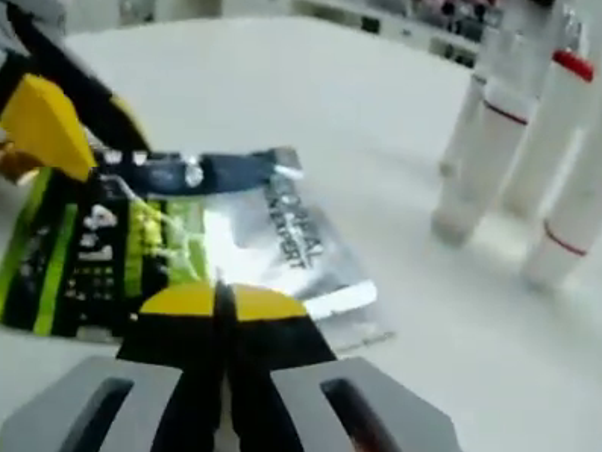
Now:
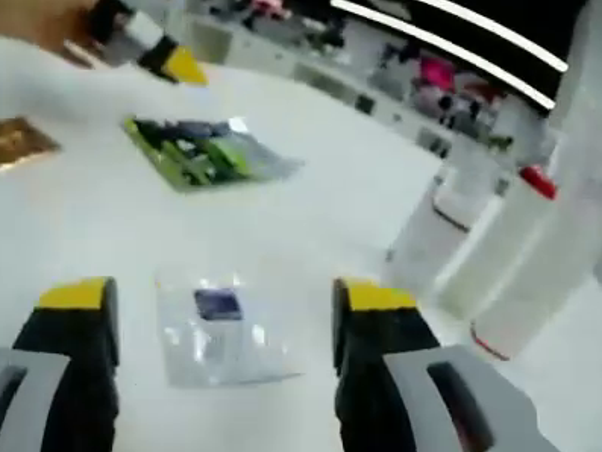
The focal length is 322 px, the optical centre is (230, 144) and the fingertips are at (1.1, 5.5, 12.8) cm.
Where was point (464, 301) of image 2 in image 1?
[527, 200]
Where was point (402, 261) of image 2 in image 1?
[469, 167]
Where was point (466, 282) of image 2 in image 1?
[526, 181]
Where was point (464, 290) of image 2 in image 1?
[525, 189]
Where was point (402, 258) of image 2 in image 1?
[467, 164]
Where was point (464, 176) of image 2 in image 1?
[510, 66]
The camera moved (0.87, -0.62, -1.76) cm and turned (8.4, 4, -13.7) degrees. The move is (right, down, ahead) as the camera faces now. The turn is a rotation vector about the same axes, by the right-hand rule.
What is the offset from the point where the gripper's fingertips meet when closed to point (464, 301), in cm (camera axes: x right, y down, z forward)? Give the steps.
Match in image 1: (527, 200)
Lens distortion: too large to triangulate
Depth ~ 18.8 cm
Right of the camera ~ 19.3 cm
Down from the camera ~ 12.9 cm
From the fingertips = (right, down, depth) - fingertips = (19.3, 12.9, 18.8) - (1.1, 5.5, 12.8) = (18.2, 7.4, 6.0) cm
Would closing now pinch that exact spot? no
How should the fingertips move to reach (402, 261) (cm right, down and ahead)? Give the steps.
Match in image 1: (469, 167)
Lens distortion: too large to triangulate
Depth ~ 16.2 cm
Right of the camera ~ 10.2 cm
Down from the camera ~ 7.0 cm
From the fingertips = (right, down, depth) - fingertips = (10.2, 7.0, 16.2) - (1.1, 5.5, 12.8) = (9.1, 1.5, 3.4) cm
Would closing now pinch that exact spot? no
